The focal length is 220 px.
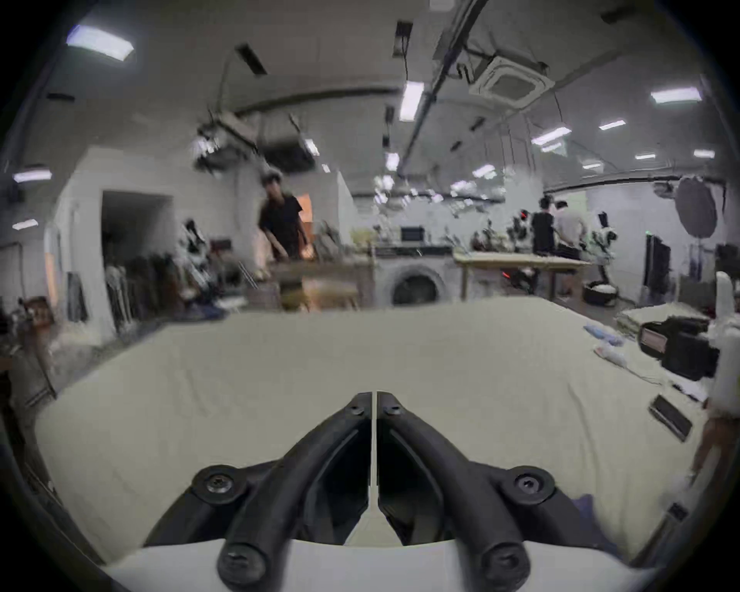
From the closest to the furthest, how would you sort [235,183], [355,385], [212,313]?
[355,385], [212,313], [235,183]

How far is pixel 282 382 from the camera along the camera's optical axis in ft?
1.548

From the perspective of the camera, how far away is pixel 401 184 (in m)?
7.730

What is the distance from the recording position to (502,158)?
5474 mm

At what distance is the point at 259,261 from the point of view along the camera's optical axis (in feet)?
18.529

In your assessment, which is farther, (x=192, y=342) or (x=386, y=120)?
(x=386, y=120)

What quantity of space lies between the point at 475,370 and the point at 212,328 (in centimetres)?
97.3

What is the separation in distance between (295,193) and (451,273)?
588.6 cm

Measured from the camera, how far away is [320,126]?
5924 mm

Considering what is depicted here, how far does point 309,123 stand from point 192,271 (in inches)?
237.62

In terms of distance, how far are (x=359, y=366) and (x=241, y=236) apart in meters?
6.201

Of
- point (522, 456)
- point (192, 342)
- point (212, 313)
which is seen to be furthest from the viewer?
point (212, 313)

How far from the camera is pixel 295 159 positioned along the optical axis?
469.5 centimetres

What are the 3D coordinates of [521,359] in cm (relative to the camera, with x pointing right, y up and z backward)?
(42.0, -17.5, -50.0)

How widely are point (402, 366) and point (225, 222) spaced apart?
6.369m

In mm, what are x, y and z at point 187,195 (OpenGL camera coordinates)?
(-4177, 2314, -3521)

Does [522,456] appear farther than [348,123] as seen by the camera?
No

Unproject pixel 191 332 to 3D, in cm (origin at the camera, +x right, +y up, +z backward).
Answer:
(-74.9, -14.9, -71.5)

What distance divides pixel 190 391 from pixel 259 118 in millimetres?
6906

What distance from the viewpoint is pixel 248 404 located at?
38.0cm

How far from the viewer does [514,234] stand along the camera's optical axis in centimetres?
387.9

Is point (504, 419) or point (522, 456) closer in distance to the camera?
point (522, 456)

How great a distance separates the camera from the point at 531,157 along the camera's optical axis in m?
4.600
